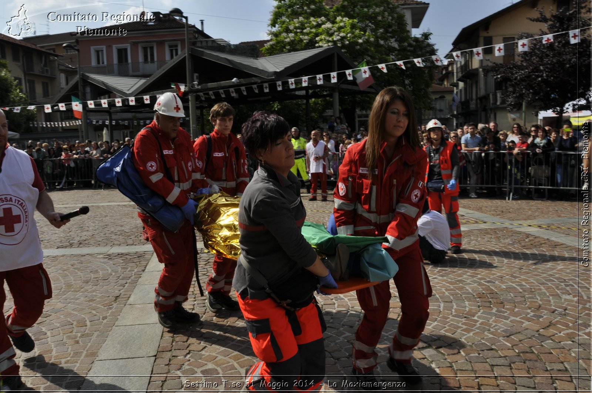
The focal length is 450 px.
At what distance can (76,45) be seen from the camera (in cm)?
2145

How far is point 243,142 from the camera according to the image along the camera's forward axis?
8.57ft

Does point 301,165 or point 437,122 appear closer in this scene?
point 437,122

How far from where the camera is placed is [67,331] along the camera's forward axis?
4367mm

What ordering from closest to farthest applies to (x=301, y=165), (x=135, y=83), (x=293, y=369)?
(x=293, y=369)
(x=301, y=165)
(x=135, y=83)

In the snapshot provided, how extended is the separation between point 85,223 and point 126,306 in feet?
20.6

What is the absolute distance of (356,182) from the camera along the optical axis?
321 cm

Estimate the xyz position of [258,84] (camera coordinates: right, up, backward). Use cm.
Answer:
(-162, 481, -1911)

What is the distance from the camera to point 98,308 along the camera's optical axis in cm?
495

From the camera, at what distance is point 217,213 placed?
3.89 meters

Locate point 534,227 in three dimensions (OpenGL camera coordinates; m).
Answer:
(4.65, -0.61, -8.71)

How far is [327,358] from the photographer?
3.71m

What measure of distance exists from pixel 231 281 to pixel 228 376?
4.75 feet

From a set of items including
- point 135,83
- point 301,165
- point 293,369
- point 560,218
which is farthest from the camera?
point 135,83

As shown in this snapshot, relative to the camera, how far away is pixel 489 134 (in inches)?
538

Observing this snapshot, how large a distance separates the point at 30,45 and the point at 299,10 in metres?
20.9

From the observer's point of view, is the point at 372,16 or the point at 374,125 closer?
the point at 374,125

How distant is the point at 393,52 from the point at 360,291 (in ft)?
99.7

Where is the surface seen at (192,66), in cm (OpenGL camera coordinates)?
(-453, 568, -1952)

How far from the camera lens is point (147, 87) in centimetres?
2167

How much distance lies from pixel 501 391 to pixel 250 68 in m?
15.0

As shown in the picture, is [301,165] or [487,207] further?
[301,165]

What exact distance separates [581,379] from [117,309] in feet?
14.3
